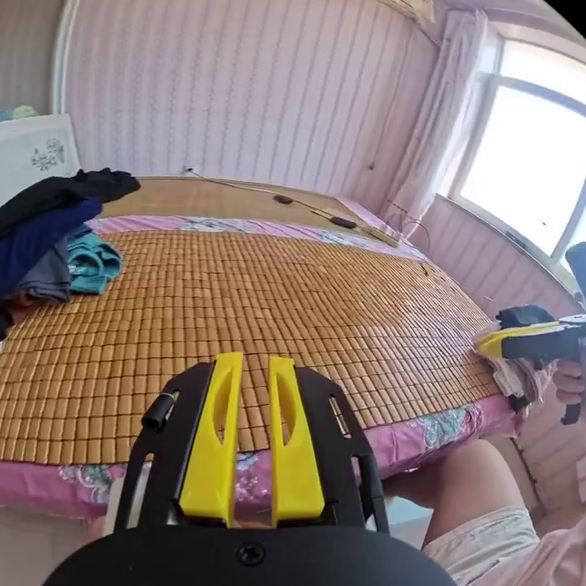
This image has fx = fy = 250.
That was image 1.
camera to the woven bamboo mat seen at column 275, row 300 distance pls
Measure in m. 0.599 m
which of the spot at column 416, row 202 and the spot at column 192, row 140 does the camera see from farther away the spot at column 416, row 202
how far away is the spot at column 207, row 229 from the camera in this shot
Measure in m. 0.872 m
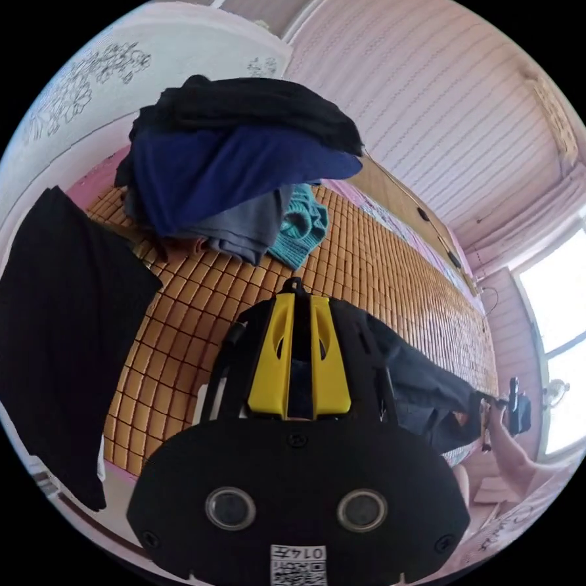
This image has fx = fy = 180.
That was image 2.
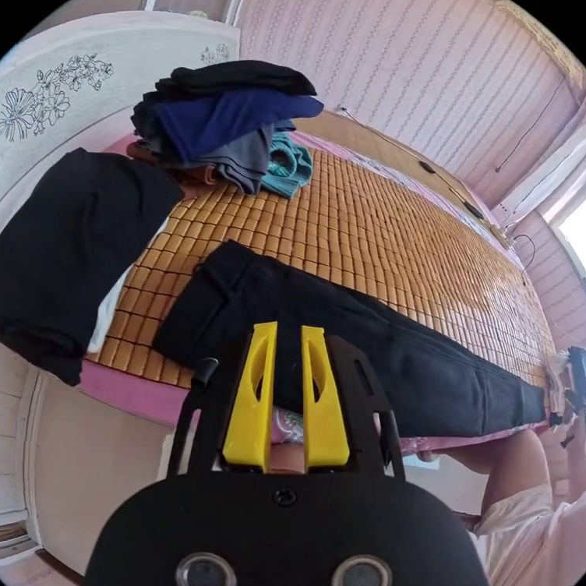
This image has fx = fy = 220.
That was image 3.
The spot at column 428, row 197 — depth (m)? 0.813 m
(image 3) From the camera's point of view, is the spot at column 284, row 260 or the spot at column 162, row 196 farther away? the spot at column 284, row 260
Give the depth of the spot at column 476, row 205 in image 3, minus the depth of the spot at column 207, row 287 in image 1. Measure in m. 0.568 m
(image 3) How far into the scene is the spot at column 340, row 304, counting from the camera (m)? 0.322 m
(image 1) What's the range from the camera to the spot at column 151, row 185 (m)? 1.353 m
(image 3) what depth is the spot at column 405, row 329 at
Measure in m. 0.336 m
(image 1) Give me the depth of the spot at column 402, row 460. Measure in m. 0.343 m
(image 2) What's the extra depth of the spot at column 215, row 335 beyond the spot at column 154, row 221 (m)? 0.099 m
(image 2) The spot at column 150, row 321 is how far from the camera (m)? 0.224 m
